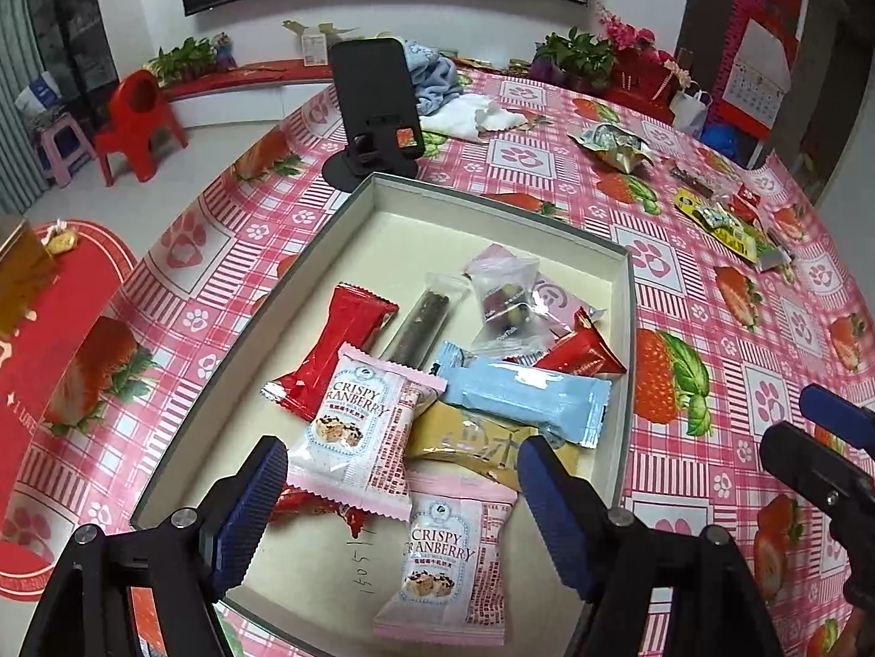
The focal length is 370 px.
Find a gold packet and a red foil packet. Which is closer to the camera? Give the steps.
Gold packet: at (466, 438), depth ≈ 17.4 cm
Red foil packet: at (358, 315), depth ≈ 21.3 cm
Depths: 17.4 < 21.3
Closer to the camera: gold packet
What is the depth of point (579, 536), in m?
0.067
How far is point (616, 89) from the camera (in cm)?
102.9
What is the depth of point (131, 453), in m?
0.177
